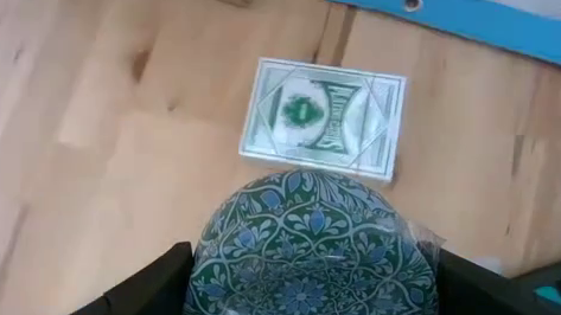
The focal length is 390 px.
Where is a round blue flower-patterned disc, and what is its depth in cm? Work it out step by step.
Position in the image: (310, 293)
Opposite edges: (186, 290), (437, 290)
Size in the image = 437 - 186 = 251 px
True size ≈ 5.7 cm
Depth = focal length × true size / size in the image = 390 × 5.7 / 251 = 8.9 cm
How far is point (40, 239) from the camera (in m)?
0.251
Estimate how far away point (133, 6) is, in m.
0.277
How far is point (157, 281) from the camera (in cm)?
8.0
